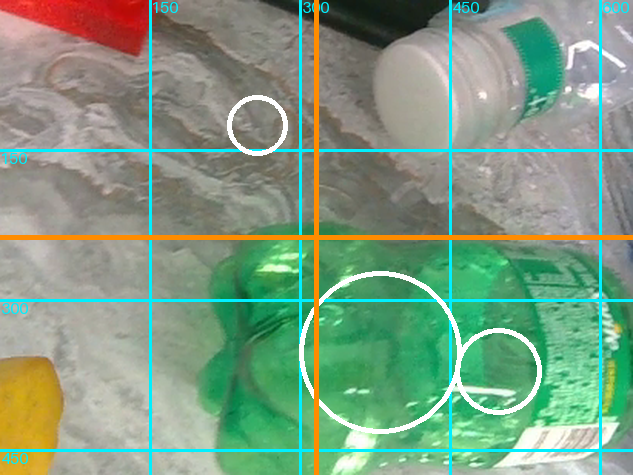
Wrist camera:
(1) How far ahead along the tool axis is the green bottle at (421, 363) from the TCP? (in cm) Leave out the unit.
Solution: 3.7
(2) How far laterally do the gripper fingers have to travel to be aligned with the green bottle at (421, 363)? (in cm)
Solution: right by 1.4
